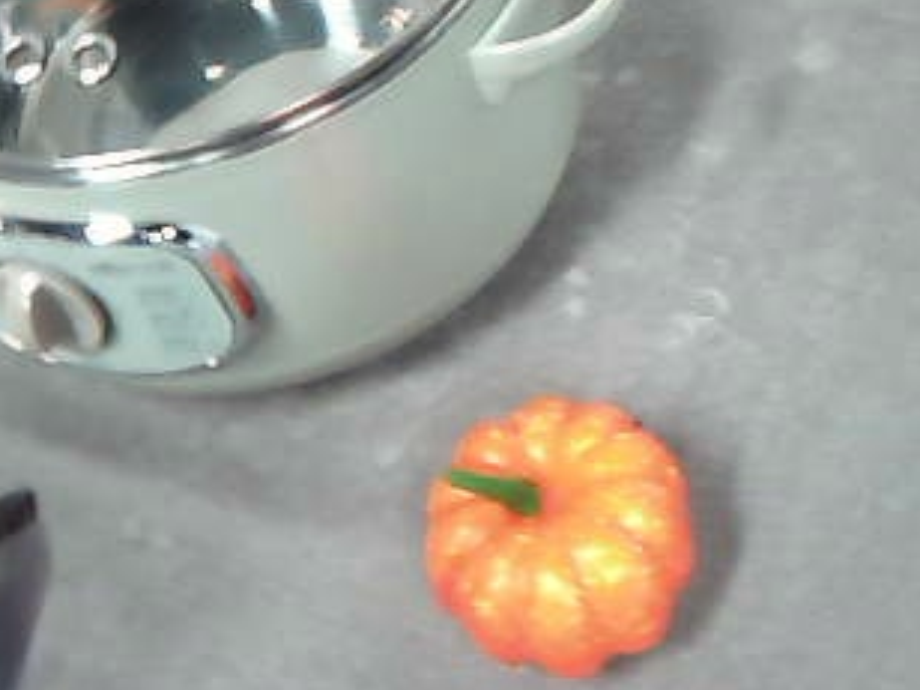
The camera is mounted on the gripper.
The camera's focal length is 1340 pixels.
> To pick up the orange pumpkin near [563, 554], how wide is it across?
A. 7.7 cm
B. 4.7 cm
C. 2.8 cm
A
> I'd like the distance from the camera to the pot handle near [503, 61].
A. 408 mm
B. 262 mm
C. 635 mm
A
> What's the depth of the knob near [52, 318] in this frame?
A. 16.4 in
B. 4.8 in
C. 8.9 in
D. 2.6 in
A
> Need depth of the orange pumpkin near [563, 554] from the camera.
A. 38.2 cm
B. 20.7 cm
A
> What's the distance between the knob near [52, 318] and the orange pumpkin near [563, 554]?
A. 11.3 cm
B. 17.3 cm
B
